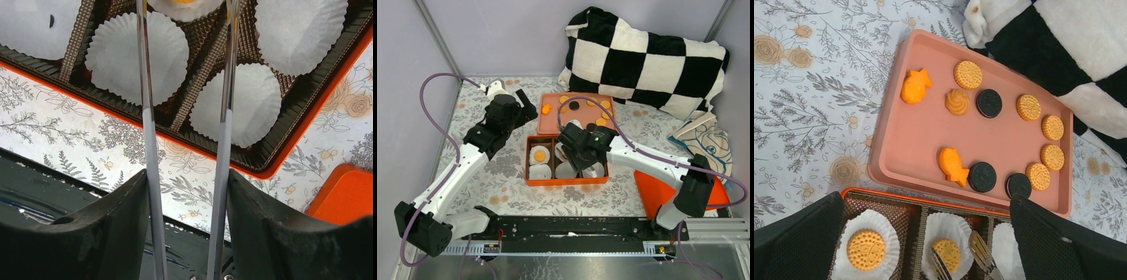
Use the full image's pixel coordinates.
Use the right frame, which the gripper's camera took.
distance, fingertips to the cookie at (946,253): 272 mm.
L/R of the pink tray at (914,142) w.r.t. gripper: Left.
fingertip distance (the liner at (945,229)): 274 mm.
